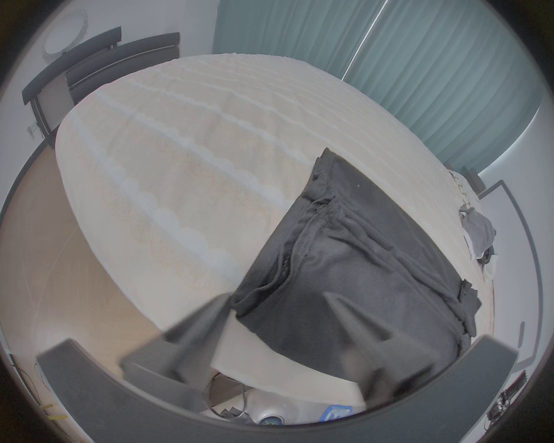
- the spot at (250,326) distance from viewpoint: 9 centimeters
- distant one of the spot at (361,206), the spot at (369,167): the spot at (369,167)
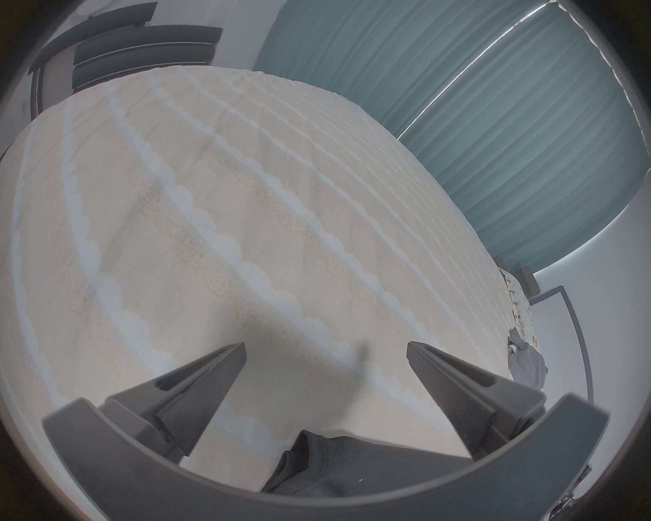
- the spot at (443,347) distance from viewpoint: 19 centimeters
- distant one of the spot at (368,253), the spot at (279,327): the spot at (368,253)
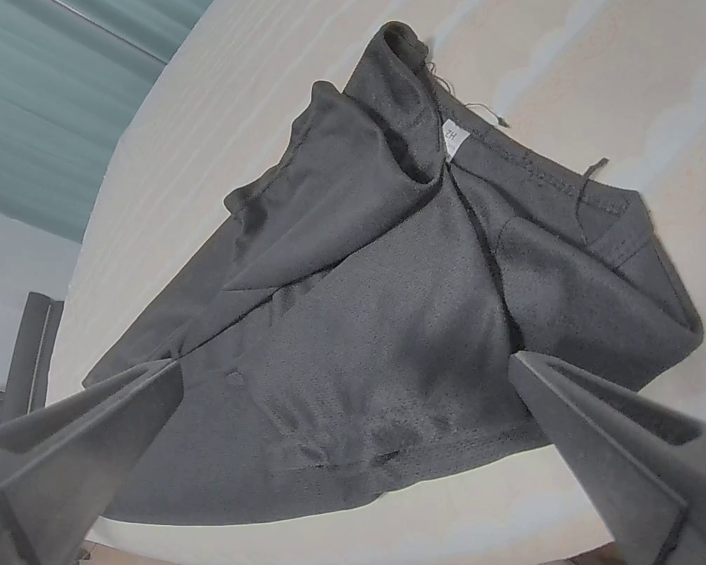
- the spot at (48,146) distance from viewpoint: 159 centimeters
- distant one of the spot at (346,283), the spot at (233,484): the spot at (233,484)
